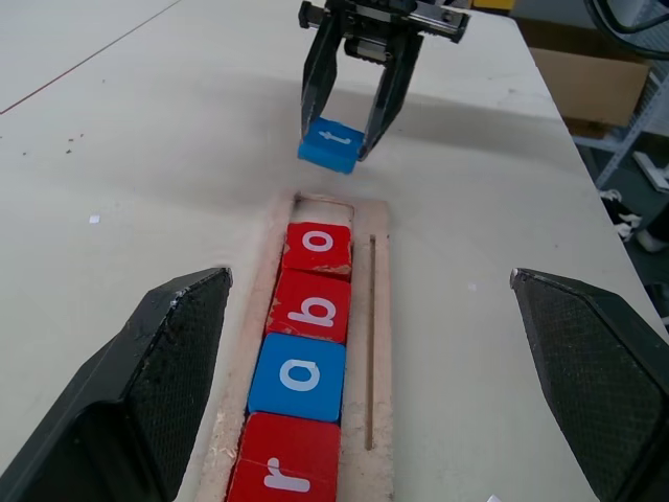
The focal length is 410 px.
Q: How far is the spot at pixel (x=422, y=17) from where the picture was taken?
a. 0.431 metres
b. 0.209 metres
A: b
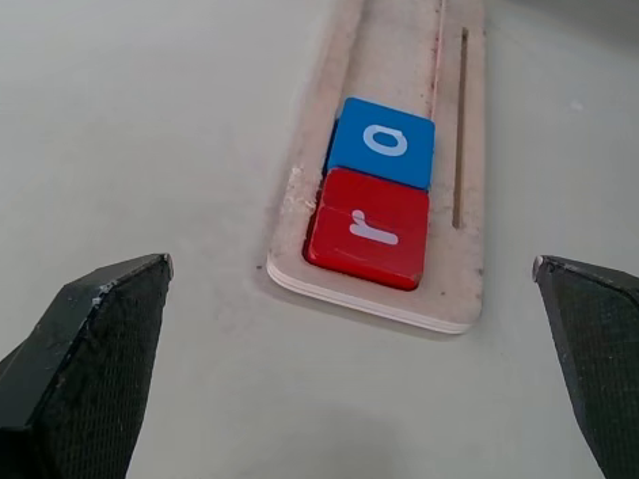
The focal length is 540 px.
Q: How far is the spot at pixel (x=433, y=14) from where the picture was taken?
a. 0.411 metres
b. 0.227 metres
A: b
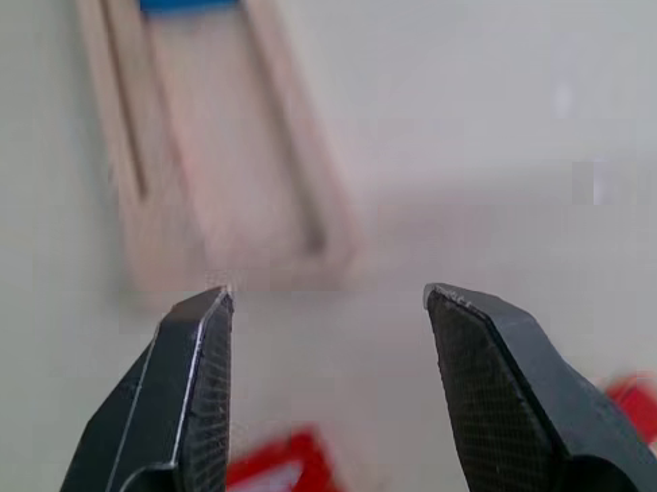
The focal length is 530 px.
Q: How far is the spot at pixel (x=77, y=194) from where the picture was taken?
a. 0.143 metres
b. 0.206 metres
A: a
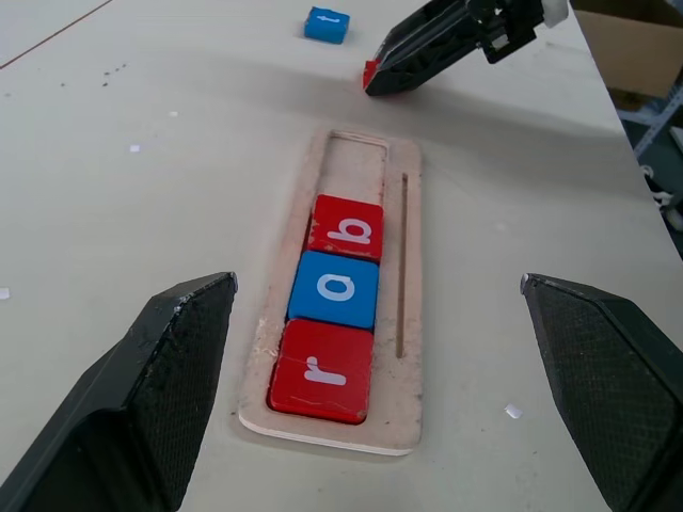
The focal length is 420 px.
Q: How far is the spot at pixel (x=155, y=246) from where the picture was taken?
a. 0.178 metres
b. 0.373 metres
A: a
